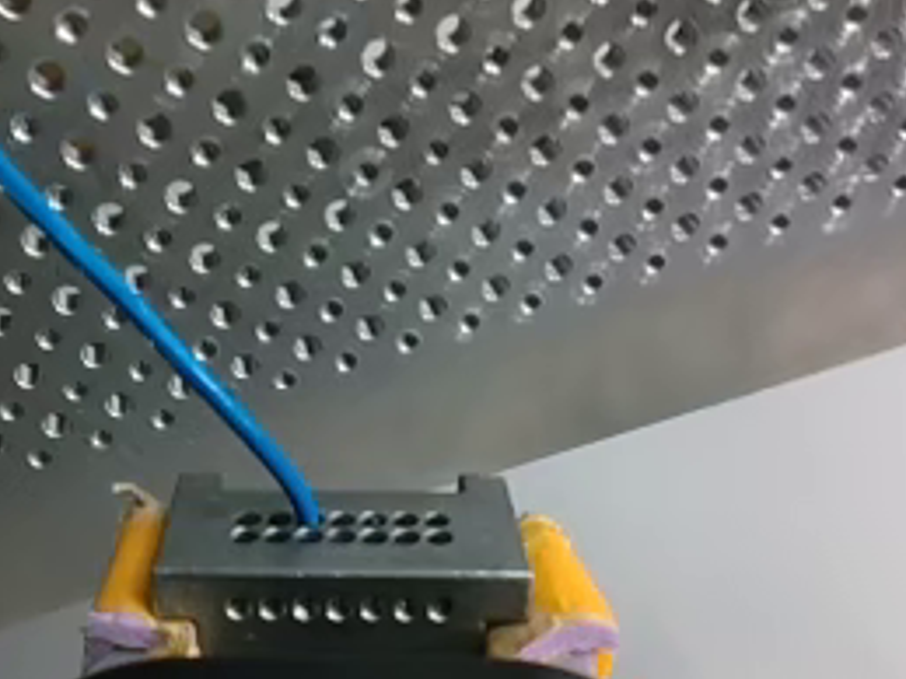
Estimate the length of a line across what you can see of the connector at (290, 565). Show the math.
Physical size ~ 4.0 cm
Edge pixels: (155, 565), (526, 565)
Apparent size = 526 - 155 = 371 px
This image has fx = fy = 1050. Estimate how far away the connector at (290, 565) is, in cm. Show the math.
Distance = focal length * physical size / apparent size = 1050 * 4.0 / 371 = 11.3 cm
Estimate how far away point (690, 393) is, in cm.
36.5
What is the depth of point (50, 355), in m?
0.306
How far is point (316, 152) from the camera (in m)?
0.286
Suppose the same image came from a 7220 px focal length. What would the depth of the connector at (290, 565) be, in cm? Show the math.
Distance = focal length * physical size / apparent size = 7220 * 4.0 / 371 = 77.8 cm
